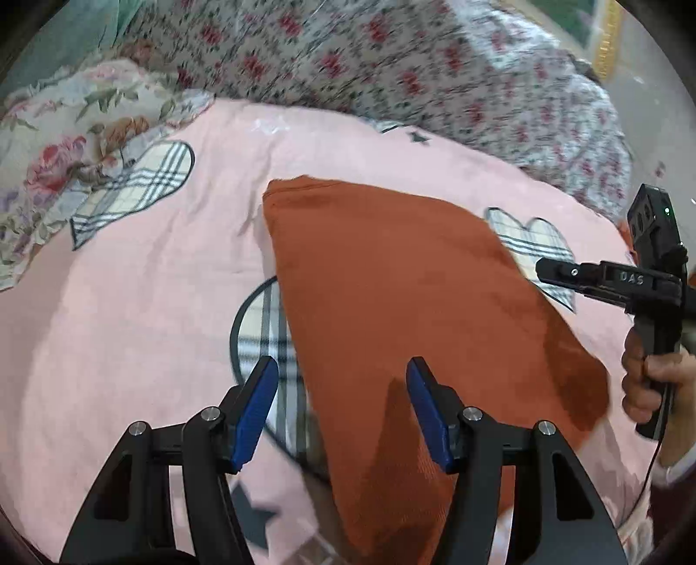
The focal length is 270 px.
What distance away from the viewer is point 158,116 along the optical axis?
0.896ft

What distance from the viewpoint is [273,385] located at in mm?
108

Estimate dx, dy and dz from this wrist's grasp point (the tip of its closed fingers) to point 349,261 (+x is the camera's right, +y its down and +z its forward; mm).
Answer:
(5, -55, 51)

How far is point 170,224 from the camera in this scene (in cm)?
21.3

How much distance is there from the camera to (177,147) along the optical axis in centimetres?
26.7

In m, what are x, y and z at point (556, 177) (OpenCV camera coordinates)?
(0.549, -0.294, 0.479)

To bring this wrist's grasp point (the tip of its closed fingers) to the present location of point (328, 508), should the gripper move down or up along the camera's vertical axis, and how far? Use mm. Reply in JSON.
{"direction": "down", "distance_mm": 87}

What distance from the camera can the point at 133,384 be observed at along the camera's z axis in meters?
0.126

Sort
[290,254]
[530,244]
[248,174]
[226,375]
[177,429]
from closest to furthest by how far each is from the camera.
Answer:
[177,429] → [226,375] → [290,254] → [248,174] → [530,244]

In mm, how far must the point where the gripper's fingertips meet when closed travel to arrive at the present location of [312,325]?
32

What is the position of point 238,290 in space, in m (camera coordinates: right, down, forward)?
(-0.079, -0.001, 0.191)

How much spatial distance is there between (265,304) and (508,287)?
202 mm

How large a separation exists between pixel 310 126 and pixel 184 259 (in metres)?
0.280

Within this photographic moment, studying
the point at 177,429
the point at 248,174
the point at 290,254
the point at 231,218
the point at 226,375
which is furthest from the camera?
the point at 248,174

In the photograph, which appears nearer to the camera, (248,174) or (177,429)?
(177,429)

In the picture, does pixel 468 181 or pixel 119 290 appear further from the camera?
pixel 468 181

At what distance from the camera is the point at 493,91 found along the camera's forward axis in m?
0.347

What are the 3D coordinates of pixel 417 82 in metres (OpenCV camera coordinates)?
(0.133, -0.370, 0.353)

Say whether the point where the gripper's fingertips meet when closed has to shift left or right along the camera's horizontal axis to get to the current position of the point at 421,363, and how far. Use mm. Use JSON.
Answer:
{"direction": "right", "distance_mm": 34}

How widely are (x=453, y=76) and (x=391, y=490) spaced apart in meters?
0.568

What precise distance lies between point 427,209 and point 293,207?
0.428 ft

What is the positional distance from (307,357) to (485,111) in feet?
1.805

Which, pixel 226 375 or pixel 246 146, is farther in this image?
pixel 246 146

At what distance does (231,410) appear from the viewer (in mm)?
76

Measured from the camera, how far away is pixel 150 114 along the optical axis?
25.7cm

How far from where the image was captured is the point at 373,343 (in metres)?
0.148

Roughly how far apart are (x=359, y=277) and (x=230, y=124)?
1.040ft
